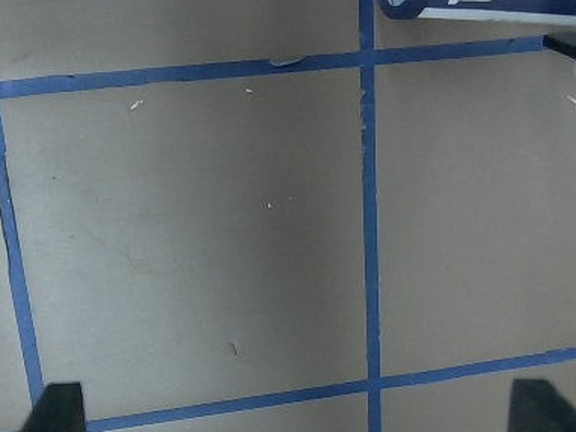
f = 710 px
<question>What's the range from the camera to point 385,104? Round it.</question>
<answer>47 centimeters.</answer>
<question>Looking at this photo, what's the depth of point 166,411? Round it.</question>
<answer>50 centimeters.</answer>
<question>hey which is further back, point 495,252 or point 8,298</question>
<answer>Point 495,252.</answer>
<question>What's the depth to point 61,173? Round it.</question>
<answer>44 centimeters.</answer>
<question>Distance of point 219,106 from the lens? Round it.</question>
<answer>45 centimeters.</answer>
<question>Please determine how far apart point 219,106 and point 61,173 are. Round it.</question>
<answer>11 centimeters.</answer>
